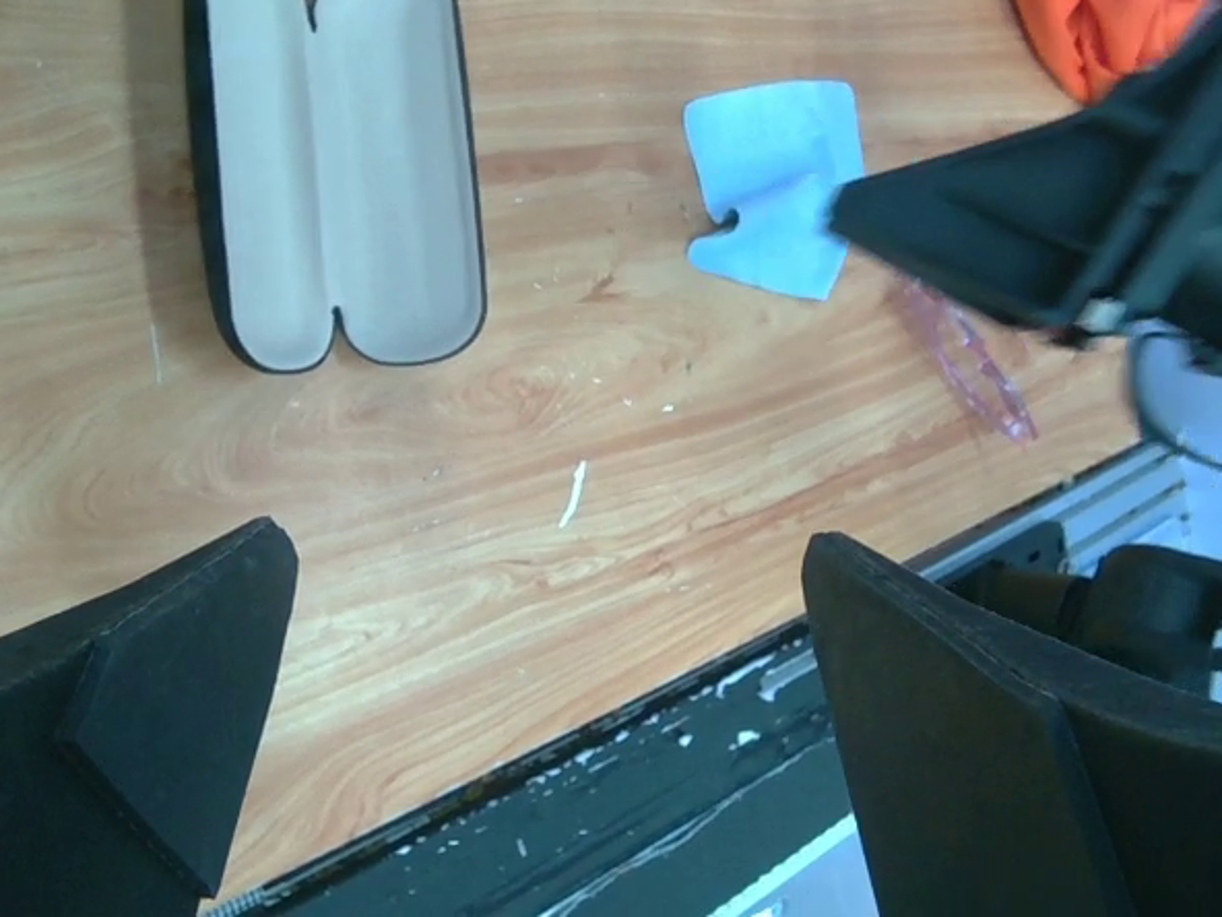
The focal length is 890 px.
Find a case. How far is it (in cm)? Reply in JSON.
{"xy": [335, 164], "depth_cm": 36.4}
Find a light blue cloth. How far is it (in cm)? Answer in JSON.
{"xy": [773, 133], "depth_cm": 50.2}
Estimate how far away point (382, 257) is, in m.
0.367
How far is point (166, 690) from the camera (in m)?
0.102
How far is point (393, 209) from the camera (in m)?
0.366
